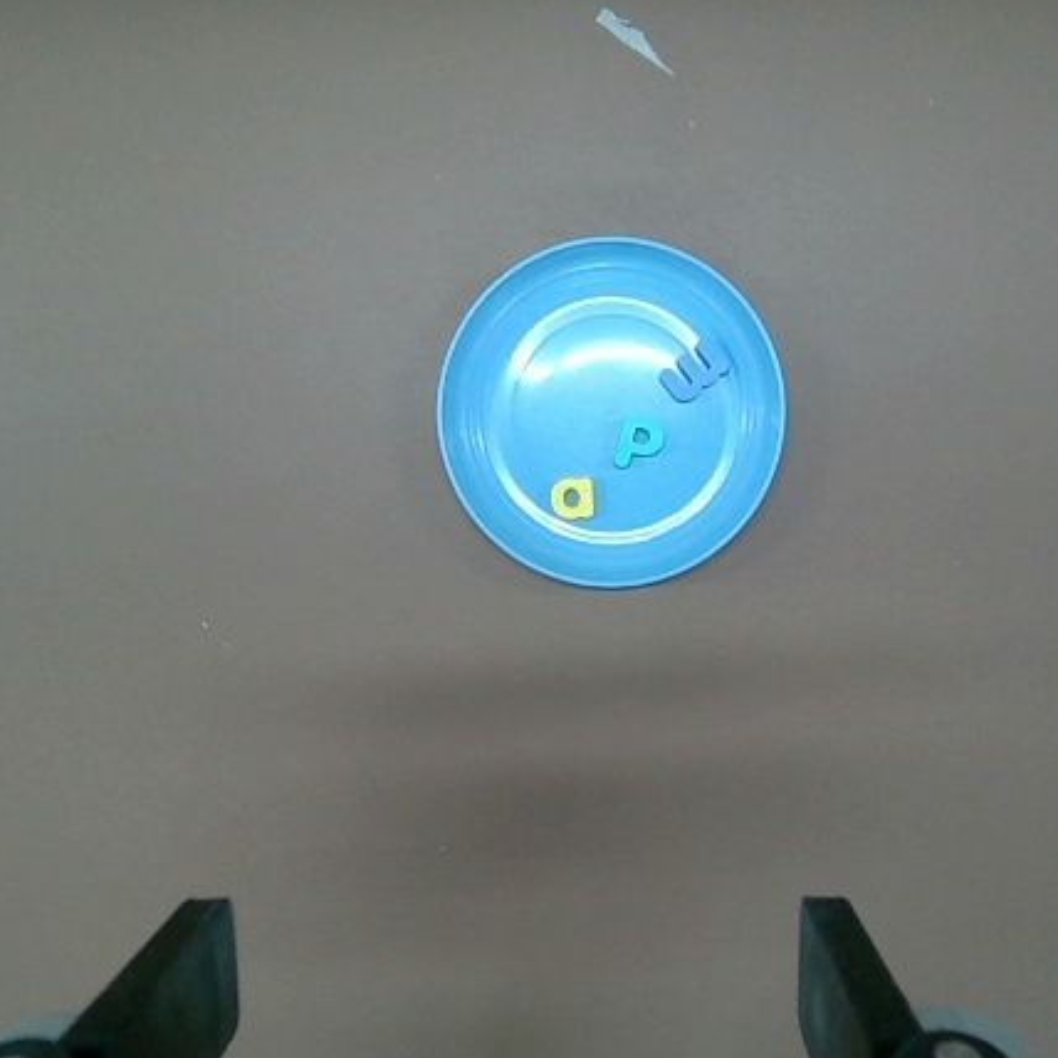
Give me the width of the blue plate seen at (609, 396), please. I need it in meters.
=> 0.197
